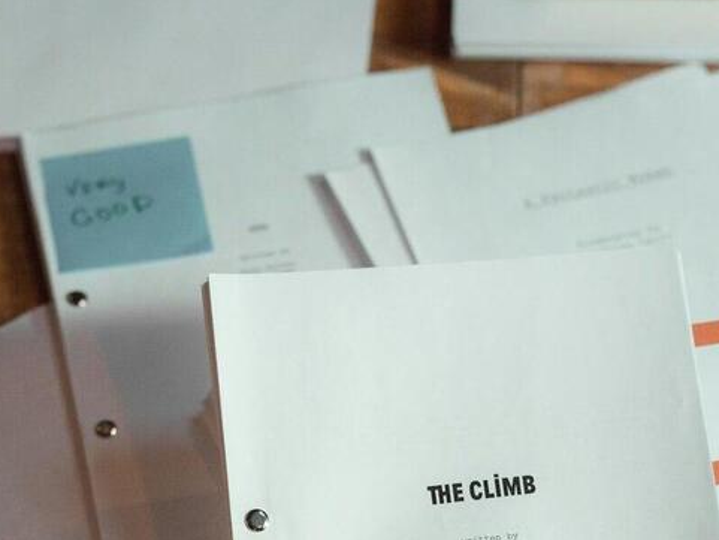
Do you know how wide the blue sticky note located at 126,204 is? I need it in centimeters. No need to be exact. 8 centimeters.
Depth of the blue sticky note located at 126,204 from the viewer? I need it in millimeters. 889 millimeters.
